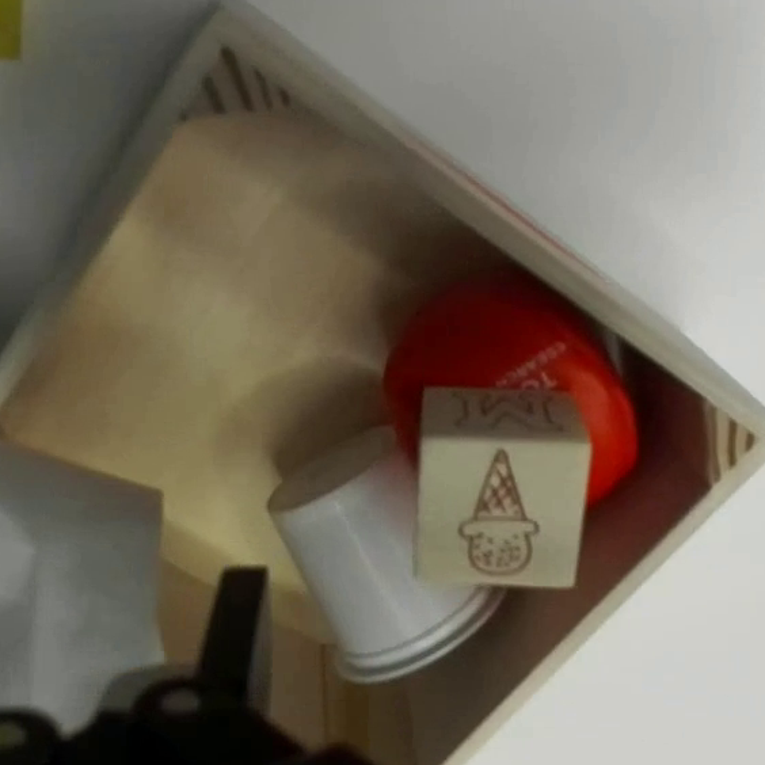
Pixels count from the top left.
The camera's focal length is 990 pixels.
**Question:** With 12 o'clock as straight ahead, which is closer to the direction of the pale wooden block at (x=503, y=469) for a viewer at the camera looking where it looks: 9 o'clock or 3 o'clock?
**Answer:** 3 o'clock

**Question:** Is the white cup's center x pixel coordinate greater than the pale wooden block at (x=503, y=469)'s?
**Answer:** no

